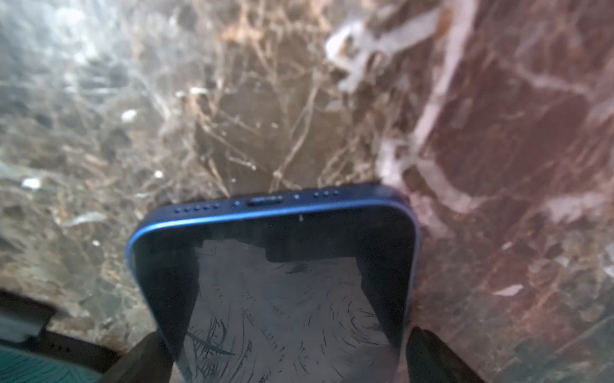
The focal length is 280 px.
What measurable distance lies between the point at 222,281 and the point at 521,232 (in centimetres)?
8.2

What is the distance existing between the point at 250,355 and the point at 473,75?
0.305ft

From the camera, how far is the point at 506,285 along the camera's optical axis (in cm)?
9.3

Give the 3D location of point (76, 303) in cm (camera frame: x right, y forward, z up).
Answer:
(-7.1, 8.1, -3.2)

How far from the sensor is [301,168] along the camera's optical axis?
6.5cm

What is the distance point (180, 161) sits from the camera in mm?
61

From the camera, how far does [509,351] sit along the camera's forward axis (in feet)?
0.376

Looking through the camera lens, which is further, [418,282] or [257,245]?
[418,282]

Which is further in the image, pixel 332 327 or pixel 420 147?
pixel 332 327

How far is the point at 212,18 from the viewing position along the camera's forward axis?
4.7 cm

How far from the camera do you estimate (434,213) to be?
75 millimetres

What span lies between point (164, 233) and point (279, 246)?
0.027 meters

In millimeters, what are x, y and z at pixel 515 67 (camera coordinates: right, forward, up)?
(41, 58, 23)

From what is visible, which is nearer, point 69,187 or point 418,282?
point 69,187

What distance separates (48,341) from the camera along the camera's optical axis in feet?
0.279

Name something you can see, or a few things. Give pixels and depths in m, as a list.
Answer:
- blue-edged phone [280, 263]: 0.071 m

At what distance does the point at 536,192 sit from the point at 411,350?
0.057 metres

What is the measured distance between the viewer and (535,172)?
0.234 feet
